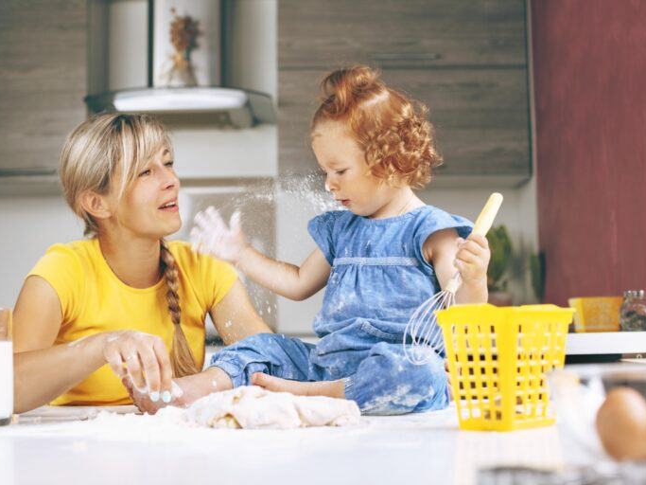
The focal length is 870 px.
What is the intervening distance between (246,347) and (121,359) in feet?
1.07

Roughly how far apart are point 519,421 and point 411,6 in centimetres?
270

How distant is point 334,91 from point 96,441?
2.82 ft

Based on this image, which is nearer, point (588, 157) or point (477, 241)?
point (477, 241)

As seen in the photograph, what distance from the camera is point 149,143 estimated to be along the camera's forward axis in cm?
163

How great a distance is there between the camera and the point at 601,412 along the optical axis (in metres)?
0.55

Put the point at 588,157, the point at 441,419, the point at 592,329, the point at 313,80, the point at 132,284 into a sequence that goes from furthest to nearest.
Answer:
1. the point at 313,80
2. the point at 588,157
3. the point at 592,329
4. the point at 132,284
5. the point at 441,419

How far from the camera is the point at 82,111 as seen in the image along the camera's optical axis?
339cm

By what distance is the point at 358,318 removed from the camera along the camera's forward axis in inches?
54.6

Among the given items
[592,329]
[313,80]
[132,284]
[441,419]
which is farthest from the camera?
[313,80]

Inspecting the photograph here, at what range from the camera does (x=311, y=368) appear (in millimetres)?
1453

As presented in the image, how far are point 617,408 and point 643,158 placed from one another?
1.94 m

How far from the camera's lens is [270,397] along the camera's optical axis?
39.8 inches

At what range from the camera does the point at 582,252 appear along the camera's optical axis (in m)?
2.89

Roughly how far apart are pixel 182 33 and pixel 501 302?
5.21ft

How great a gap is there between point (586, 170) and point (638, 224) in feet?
1.63

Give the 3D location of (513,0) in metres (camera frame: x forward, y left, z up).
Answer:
(3.42, -0.74, 0.95)

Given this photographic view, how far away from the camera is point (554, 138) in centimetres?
315

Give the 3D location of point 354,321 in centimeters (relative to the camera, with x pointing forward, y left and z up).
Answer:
(140, -5, -13)

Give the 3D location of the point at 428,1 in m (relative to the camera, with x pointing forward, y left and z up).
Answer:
(3.39, -0.41, 0.94)

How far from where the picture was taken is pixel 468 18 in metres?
3.39

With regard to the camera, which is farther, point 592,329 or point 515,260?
point 515,260

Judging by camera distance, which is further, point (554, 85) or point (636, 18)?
point (554, 85)
